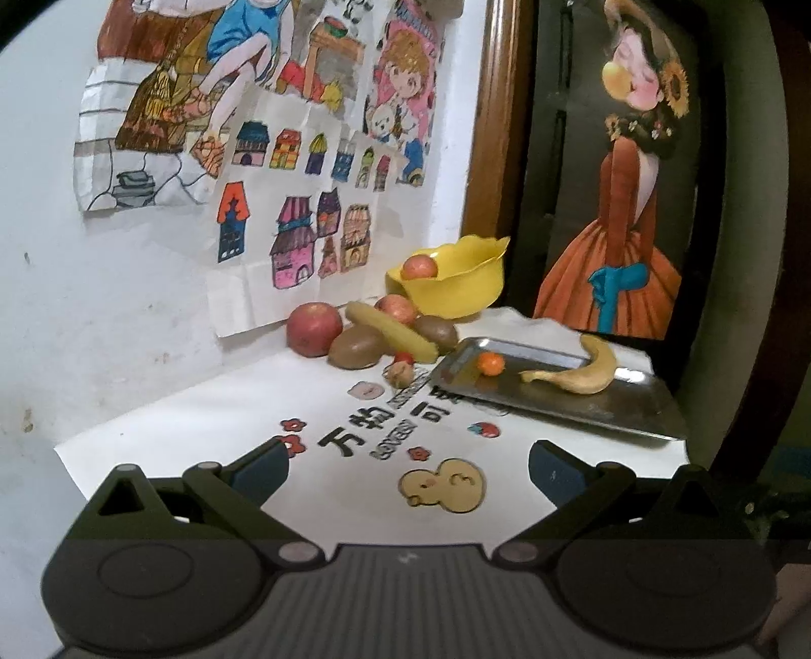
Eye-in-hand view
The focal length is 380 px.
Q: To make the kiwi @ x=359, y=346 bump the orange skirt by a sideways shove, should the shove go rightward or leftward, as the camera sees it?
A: rightward
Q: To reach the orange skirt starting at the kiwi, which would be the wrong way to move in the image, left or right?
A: left
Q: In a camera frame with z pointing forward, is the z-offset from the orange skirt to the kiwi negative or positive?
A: negative
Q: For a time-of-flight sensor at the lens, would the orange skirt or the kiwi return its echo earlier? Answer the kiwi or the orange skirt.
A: the kiwi
